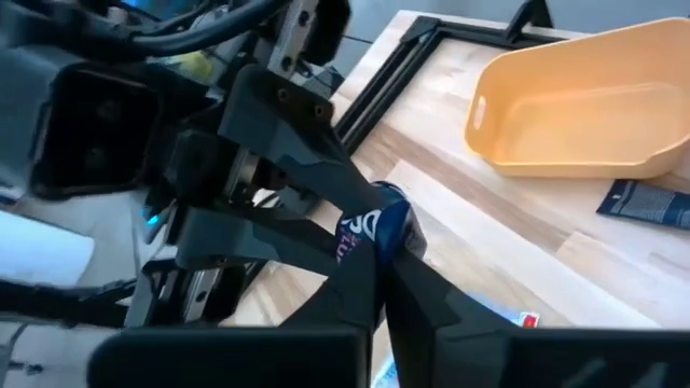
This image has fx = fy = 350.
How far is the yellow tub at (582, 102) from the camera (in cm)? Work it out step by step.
Actual size: about 15.2 cm
Opposite edges: (577, 38), (577, 178)
Size in the image = 178 - 38 = 140 px
Depth = focal length * actual size / size in the image = 350 * 15.2 / 140 = 38.0 cm
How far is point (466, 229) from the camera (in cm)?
45.4
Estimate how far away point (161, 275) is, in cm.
15.9
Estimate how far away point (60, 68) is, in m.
0.106
